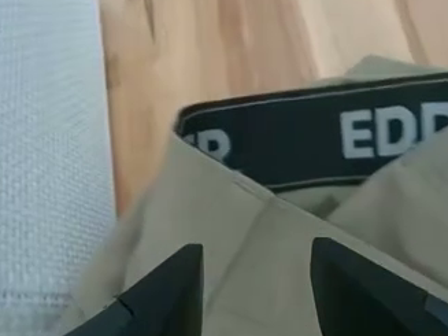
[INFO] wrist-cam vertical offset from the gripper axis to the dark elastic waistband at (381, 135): up: 0.011 m
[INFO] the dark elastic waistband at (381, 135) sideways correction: right: 0.059 m
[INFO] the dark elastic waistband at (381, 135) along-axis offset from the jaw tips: 0.090 m
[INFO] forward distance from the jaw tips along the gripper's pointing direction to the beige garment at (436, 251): 0.041 m
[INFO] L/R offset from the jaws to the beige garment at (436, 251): right: 0.065 m
